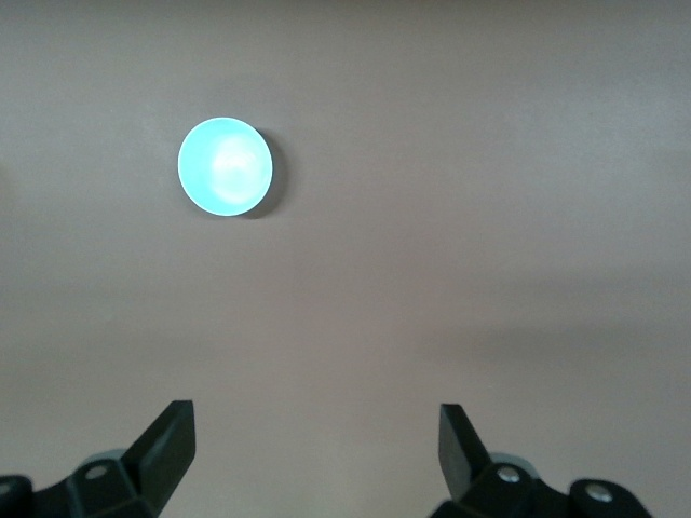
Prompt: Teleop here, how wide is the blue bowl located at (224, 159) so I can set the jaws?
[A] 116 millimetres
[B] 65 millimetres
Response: A

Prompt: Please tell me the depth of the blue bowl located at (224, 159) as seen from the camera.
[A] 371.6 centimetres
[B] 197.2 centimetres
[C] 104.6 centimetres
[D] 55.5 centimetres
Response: D

